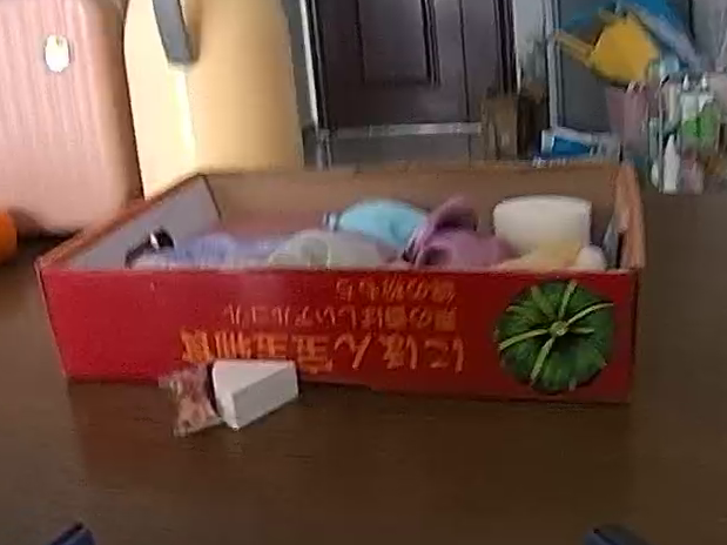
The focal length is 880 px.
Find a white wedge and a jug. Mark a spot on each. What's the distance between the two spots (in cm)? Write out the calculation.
White wedge: pixel (256, 390), depth ≈ 43.7 cm
Jug: pixel (207, 47), depth ≈ 64.4 cm
Gap across the image ≈ 25.4 cm
Depth gap = 64.4 - 43.7 = 20.7 cm
Straight-line distance = √(gap across the image² + depth gap²) = √(25.4² + 20.7²) = 32.8 cm
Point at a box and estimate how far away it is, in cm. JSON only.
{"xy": [342, 335], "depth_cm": 44.1}
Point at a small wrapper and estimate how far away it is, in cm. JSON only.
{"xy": [192, 402], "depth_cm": 44.9}
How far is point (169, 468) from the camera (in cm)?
40.3
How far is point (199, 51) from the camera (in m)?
0.643
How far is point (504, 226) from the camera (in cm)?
52.6
